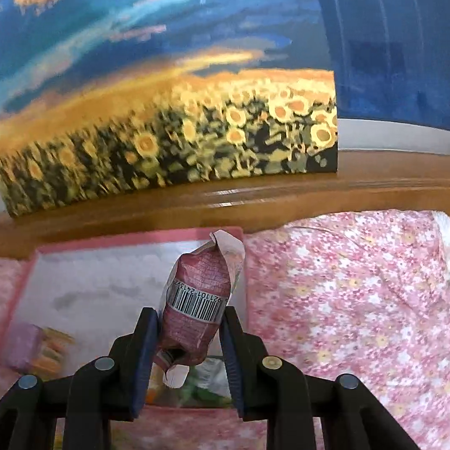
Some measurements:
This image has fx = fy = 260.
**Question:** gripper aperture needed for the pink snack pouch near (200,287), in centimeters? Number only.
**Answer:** 2.8

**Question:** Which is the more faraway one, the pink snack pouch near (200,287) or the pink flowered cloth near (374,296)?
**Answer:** pink flowered cloth

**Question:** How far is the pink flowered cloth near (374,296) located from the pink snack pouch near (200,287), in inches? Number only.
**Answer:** 8.3

